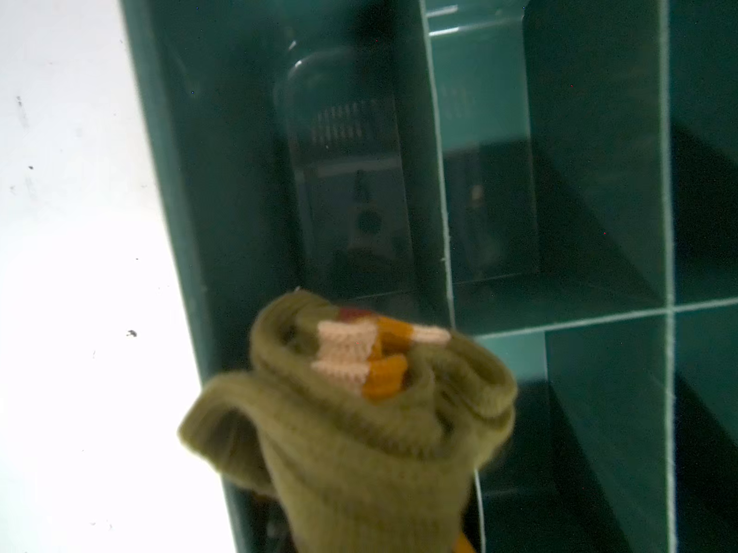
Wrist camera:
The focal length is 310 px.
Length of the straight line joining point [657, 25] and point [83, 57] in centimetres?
roughly 22.3 cm
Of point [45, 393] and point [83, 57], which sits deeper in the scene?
Point [45, 393], I'd say.
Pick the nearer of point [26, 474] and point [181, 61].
It's point [181, 61].
